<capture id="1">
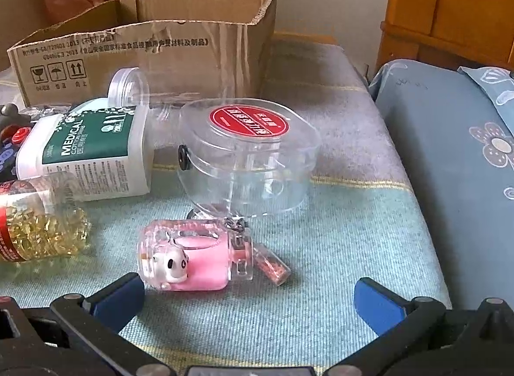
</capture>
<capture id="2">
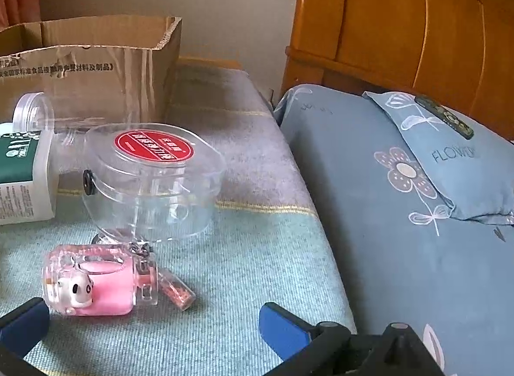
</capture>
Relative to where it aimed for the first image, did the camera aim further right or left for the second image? right
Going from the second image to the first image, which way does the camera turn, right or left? left
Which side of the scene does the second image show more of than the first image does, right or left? right
